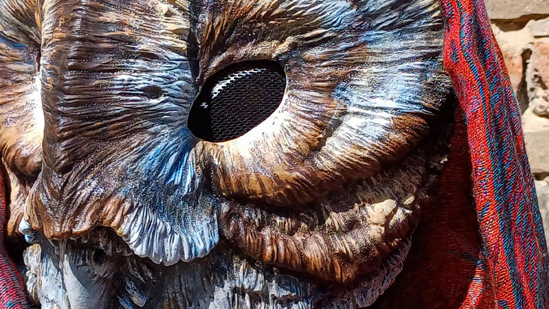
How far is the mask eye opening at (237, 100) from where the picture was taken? around 52.3 centimetres
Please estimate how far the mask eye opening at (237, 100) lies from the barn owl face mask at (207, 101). around 1.4 centimetres
